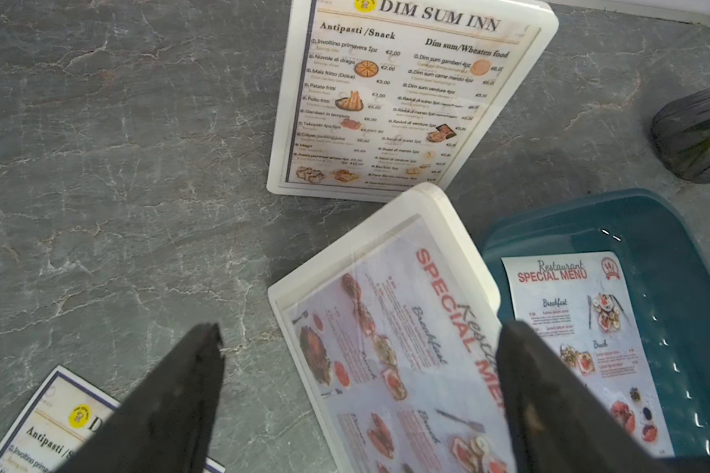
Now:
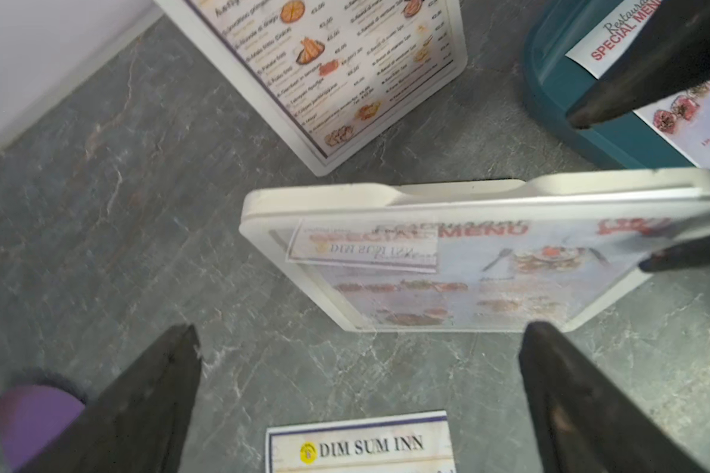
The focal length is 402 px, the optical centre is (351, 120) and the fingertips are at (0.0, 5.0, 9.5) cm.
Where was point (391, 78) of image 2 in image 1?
[381, 168]
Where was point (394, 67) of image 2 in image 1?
[389, 163]
